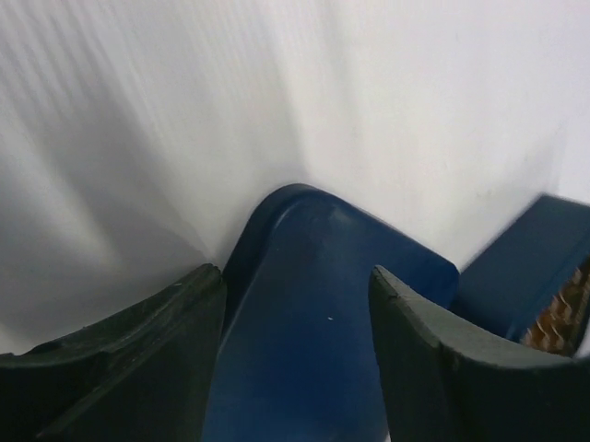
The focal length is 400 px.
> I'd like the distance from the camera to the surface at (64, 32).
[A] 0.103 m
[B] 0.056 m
A
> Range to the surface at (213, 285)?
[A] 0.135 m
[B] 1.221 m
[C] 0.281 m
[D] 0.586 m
A
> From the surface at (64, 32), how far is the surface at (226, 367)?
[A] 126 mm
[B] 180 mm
A
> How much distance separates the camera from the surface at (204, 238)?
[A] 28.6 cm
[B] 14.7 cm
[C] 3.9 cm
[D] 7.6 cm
B
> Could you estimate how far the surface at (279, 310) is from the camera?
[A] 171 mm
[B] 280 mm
A
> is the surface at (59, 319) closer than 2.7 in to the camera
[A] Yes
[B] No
B
